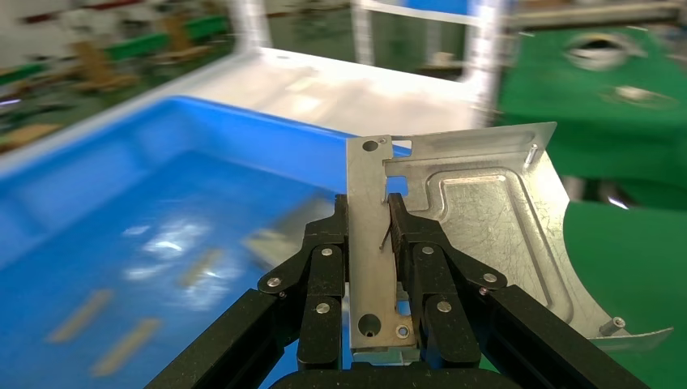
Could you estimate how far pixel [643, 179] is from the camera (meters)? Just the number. 1.197
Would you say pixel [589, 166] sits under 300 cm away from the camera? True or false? True.
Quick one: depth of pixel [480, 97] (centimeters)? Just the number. 59.5
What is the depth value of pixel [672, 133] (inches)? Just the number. 42.8
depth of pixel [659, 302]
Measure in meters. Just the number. 0.544
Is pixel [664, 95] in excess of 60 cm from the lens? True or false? True.
